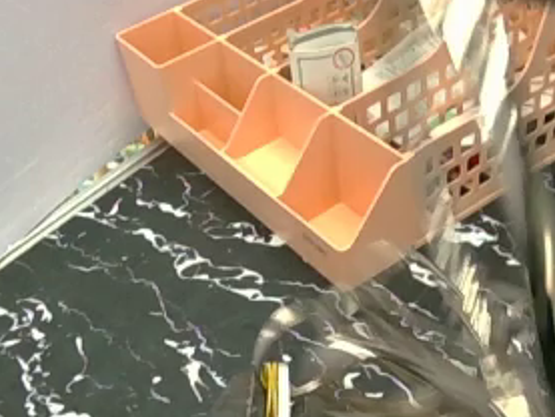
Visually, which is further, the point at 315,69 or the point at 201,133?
the point at 201,133

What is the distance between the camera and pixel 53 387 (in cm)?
54.1

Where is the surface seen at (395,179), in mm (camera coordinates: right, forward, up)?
(81, 540, 19)

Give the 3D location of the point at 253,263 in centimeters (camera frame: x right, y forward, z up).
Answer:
(-1.8, 60.8, -4.3)

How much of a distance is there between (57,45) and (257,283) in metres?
0.28

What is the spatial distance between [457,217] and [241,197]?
0.18 m

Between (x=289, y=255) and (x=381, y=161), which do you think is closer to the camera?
(x=381, y=161)

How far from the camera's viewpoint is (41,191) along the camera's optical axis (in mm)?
707

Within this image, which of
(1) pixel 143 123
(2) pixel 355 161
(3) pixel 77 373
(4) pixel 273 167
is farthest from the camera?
(1) pixel 143 123

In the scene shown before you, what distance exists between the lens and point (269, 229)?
634mm

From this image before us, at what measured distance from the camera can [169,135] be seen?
2.410 feet

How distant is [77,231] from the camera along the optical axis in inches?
26.34

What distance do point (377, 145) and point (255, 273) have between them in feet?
0.44

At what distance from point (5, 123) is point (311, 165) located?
10.33 inches

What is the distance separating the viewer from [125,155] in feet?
2.47

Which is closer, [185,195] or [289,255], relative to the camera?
[289,255]

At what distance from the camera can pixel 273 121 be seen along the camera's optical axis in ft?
2.18

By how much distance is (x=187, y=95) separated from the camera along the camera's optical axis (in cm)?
69.9

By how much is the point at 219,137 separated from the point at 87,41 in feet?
0.47

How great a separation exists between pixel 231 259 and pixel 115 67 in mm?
239

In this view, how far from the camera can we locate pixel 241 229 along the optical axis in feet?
2.10

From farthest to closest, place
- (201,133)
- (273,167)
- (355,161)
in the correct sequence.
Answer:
(201,133)
(273,167)
(355,161)

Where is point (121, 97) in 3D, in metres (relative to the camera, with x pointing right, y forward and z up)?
(-0.146, 0.756, 0.103)
